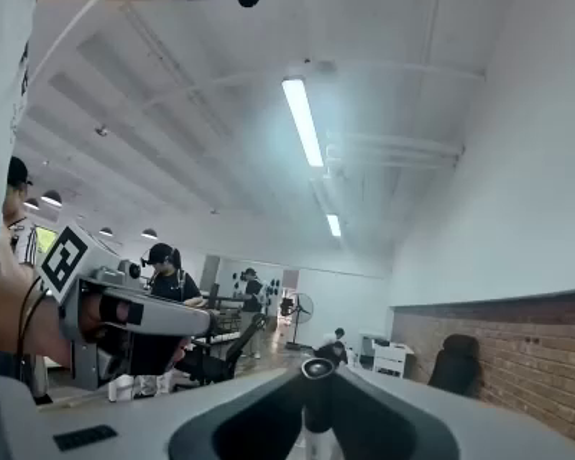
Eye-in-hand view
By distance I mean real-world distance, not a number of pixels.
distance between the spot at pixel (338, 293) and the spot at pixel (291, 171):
3.08 meters
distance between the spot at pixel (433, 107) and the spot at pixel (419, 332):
2.82 meters
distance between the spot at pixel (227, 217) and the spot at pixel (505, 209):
5.74 meters
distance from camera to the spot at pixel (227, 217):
5.89 meters
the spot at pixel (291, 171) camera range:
3.57 meters
